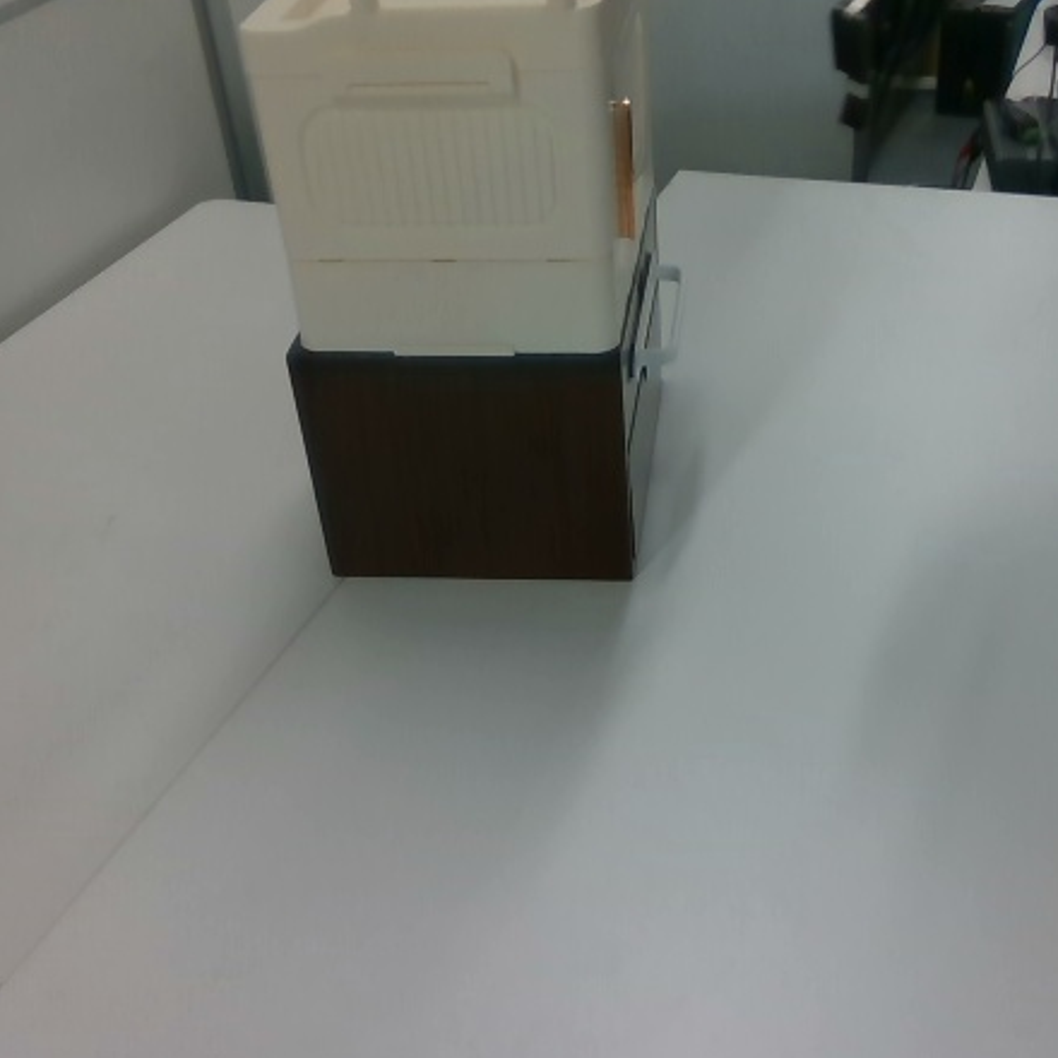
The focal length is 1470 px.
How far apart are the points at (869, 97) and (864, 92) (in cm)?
0.9
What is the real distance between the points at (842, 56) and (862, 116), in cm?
5.7
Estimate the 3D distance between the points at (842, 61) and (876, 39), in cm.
2.9
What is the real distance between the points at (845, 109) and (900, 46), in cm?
5.8
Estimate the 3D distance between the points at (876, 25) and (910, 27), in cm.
3.7
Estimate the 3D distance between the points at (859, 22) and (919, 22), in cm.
7.6
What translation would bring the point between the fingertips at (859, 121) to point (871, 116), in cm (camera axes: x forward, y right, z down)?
-0.3, 0.9, -0.3
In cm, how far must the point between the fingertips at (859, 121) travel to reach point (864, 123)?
1.7
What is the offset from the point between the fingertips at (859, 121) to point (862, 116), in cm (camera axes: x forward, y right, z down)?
-1.7, -0.1, 0.2
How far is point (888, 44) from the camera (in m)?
1.04
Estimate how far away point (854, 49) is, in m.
1.02
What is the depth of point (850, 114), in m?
1.09
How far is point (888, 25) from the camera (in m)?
1.03
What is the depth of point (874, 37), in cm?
105.6
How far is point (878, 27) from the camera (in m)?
1.03
